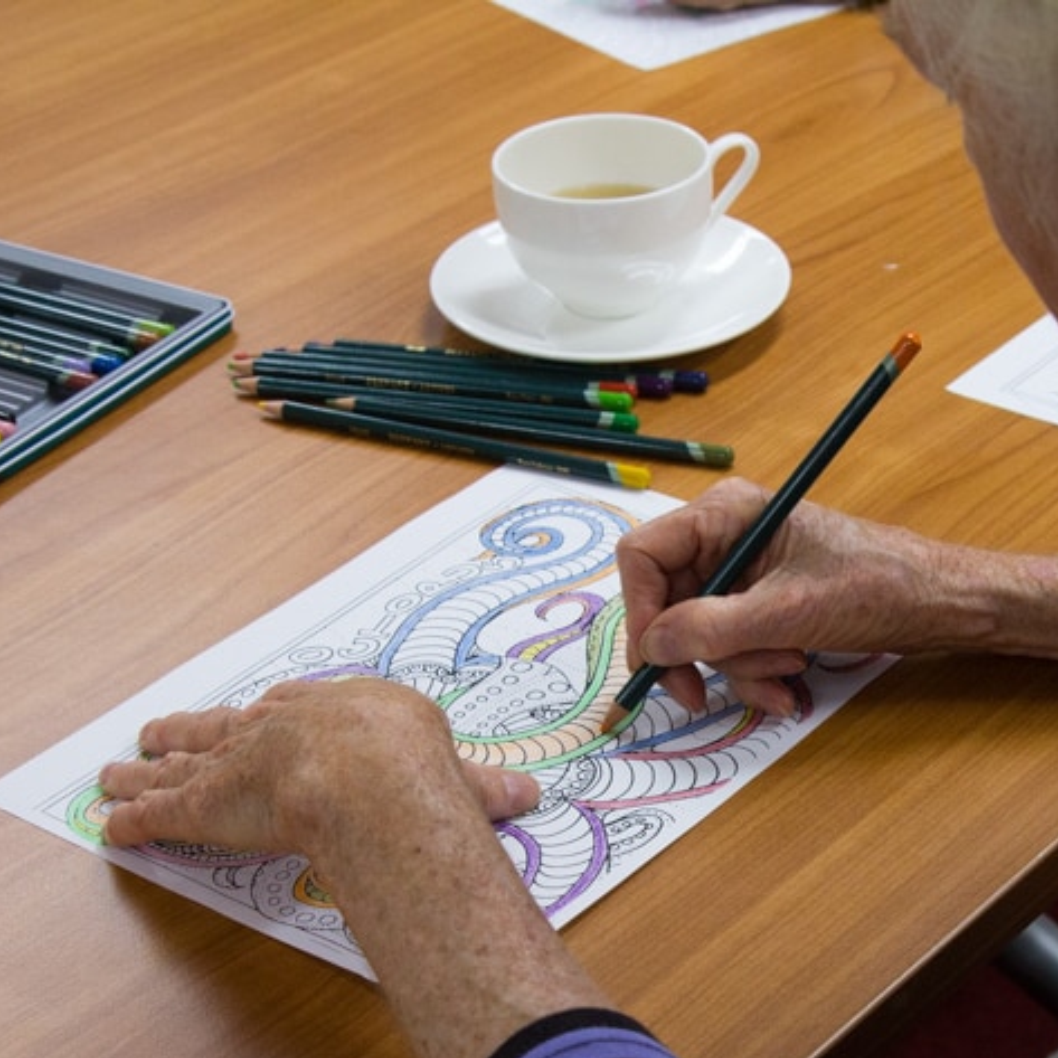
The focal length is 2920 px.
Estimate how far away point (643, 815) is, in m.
0.972
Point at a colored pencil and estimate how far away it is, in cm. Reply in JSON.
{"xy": [546, 432], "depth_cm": 114.3}
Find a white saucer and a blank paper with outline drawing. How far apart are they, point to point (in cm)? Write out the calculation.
White saucer: at (652, 334), depth ≈ 119.6 cm
Blank paper with outline drawing: at (499, 696), depth ≈ 102.3 cm
Offset across the image ≈ 14.9 cm
Depth offset = 119.6 − 102.3 = 17.3 cm
Straight-line distance = √(offset across the image² + depth offset²) = √(14.9² + 17.3²) = 22.8 cm
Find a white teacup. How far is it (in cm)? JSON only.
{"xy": [611, 204], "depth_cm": 117.2}
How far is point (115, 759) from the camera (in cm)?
99.4
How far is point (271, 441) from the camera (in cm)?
114.8
